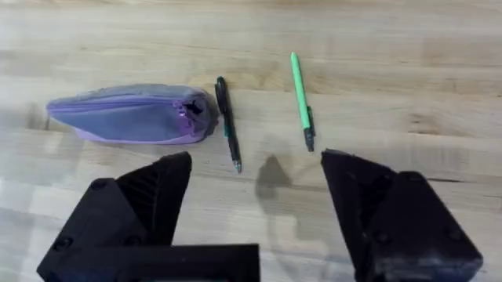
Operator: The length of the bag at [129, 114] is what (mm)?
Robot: 227 millimetres
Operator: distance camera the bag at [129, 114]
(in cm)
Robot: 36.4 centimetres
